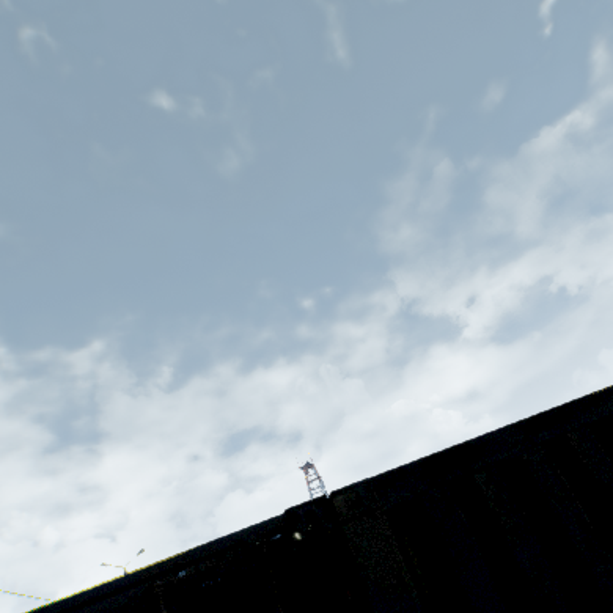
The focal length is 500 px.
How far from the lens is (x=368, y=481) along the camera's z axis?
2.86m

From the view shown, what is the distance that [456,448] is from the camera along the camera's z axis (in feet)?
9.83

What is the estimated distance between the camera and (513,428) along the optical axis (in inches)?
121

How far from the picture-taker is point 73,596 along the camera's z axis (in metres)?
2.62

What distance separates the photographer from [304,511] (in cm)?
277

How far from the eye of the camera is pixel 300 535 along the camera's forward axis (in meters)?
2.70
